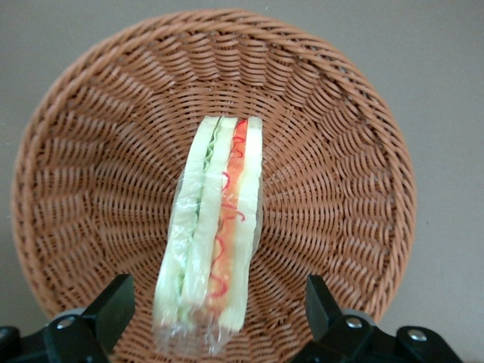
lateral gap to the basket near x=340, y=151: right 9.4 centimeters
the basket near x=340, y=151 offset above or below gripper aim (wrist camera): up 6.6 centimeters
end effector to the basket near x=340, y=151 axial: 9.4 centimeters
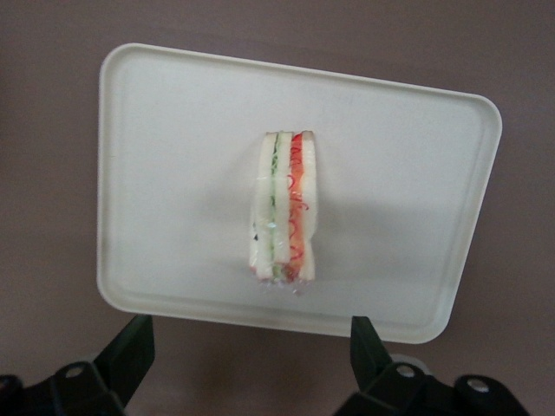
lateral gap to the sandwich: right 1.7 centimeters
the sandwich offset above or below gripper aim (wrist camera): up 3.8 centimeters
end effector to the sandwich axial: 11.6 centimeters
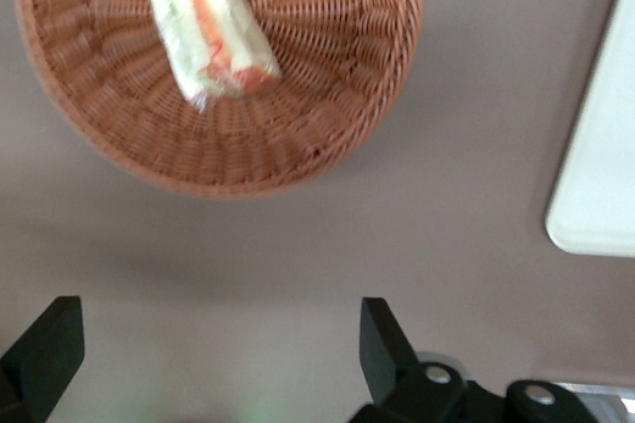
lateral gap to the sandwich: left 2.4 centimeters
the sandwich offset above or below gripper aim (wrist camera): up 12.0 centimeters
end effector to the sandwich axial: 15.4 centimeters
